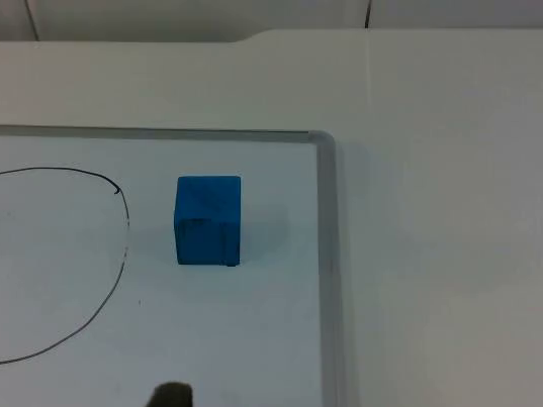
> Before I do anything, I need to know how wide the blue cube is.
[1] 4.9 cm
[2] 2.5 cm
1
> Sanity check: how long is the blue cube really?
[1] 3.7 cm
[2] 6.9 cm
[3] 13.1 cm
[4] 24.9 cm
2
> The blue cube — depth?
[1] 23.9 cm
[2] 44.7 cm
2
